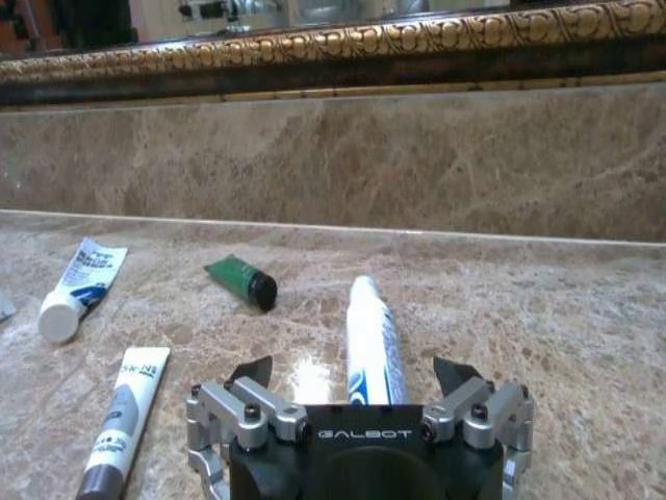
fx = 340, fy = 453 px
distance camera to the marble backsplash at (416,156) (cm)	39
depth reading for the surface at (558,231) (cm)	37
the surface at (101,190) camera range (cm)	52
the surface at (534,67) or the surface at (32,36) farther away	surface at (32,36)
